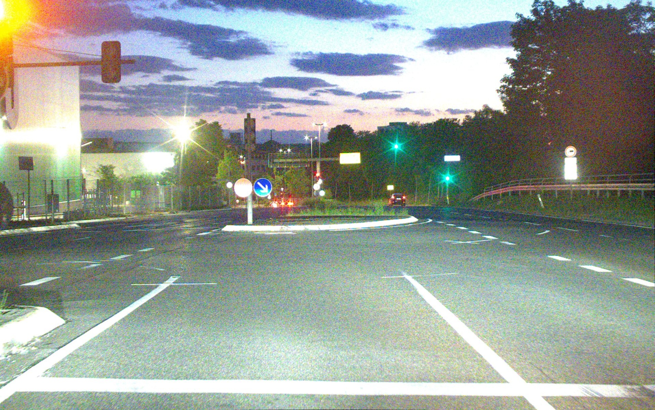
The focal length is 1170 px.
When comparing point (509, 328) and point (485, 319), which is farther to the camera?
point (485, 319)

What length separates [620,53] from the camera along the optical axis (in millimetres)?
66577

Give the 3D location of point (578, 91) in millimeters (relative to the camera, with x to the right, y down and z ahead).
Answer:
(13995, -6002, 64619)

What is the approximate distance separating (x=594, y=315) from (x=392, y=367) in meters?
4.77

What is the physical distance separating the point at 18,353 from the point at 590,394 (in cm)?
478

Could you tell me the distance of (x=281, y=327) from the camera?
40.1 ft

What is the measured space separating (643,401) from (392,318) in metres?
5.16

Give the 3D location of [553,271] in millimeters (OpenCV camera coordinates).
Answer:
(3955, 1219, 20266)

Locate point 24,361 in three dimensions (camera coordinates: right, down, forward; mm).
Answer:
(-2492, 1323, 9691)

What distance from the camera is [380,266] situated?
21.4 meters

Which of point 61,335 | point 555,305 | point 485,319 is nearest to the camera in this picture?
point 61,335

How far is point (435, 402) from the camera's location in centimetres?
807

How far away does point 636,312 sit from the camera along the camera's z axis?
13.9 meters

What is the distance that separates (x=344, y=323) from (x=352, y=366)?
3.01 meters

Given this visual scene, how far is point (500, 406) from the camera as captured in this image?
7.91 m

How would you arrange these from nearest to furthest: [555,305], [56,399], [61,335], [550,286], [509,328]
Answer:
[56,399] → [61,335] → [509,328] → [555,305] → [550,286]

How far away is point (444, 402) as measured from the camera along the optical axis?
8128 millimetres

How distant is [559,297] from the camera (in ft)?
51.1

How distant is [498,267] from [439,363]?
1181 centimetres

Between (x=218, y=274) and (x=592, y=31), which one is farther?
(x=592, y=31)

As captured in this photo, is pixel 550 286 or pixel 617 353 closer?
pixel 617 353

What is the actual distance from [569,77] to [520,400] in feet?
229

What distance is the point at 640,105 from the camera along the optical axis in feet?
211
